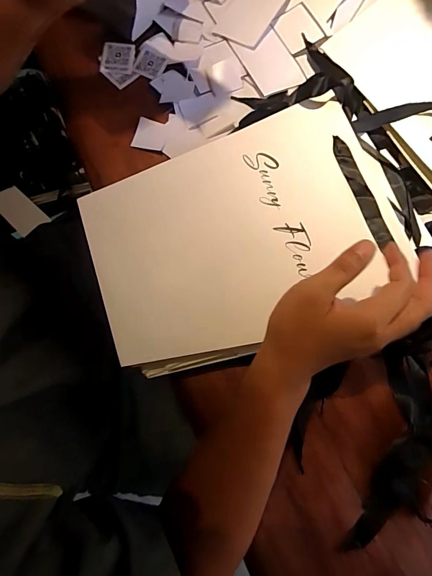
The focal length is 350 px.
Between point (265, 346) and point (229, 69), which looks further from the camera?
point (229, 69)

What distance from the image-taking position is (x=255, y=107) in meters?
0.477

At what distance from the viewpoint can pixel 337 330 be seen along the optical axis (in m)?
0.277

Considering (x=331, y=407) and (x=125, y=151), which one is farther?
(x=125, y=151)

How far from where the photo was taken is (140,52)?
1.664 feet

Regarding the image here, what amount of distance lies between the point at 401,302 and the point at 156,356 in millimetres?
236

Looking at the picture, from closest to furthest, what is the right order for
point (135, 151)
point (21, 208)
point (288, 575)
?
point (288, 575) < point (135, 151) < point (21, 208)

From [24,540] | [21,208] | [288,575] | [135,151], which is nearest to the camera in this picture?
[24,540]

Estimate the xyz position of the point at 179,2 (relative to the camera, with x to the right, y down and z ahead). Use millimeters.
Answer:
(-55, -433, 523)

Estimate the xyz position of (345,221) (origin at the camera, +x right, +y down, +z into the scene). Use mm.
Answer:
(149, -76, 396)

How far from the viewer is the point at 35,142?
90.9 centimetres

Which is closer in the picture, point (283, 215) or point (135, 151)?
point (283, 215)

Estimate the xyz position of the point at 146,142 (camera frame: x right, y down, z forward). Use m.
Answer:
(-0.095, -0.199, 0.471)

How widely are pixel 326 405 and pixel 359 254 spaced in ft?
0.679

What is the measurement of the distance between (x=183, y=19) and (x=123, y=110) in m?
0.180

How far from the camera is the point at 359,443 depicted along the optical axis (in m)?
0.398

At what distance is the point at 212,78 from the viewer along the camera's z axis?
0.494 m

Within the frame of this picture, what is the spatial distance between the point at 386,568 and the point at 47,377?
40.0cm

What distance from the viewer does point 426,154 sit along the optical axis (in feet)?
1.468

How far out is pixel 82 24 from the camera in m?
0.516

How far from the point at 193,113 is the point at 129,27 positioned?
158mm

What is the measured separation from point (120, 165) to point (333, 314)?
365 millimetres

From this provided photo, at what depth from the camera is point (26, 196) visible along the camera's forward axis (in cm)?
87.4
